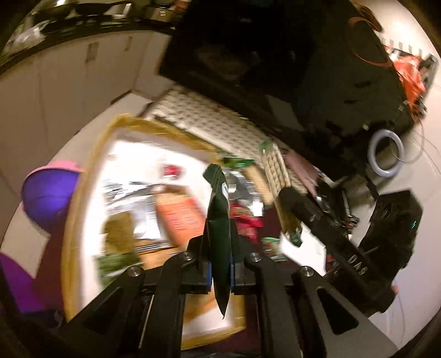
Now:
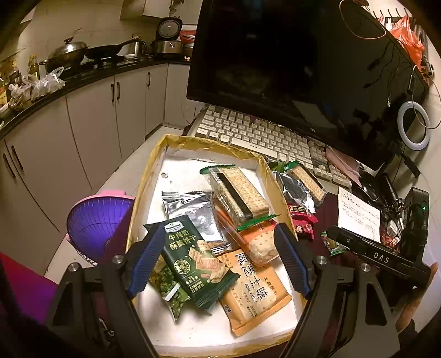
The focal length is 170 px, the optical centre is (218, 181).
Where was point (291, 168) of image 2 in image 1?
[244, 166]
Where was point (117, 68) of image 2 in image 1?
[99, 28]
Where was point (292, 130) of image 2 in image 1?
[256, 126]
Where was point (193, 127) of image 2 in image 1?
[152, 107]
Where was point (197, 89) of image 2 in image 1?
[170, 65]
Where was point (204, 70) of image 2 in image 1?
[180, 48]
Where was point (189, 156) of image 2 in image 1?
[142, 139]
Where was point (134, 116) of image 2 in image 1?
[104, 79]
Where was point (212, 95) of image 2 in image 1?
[184, 73]
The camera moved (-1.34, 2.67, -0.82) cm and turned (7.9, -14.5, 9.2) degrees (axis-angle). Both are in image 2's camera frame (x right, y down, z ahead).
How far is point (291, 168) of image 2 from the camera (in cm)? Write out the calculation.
Match in image 1: (244, 166)
Lens distortion: too large to triangulate
Depth ≈ 31.2 cm
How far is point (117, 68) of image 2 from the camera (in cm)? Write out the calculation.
Match in image 1: (99, 28)
Lens distortion: too large to triangulate
Depth ≈ 73.3 cm
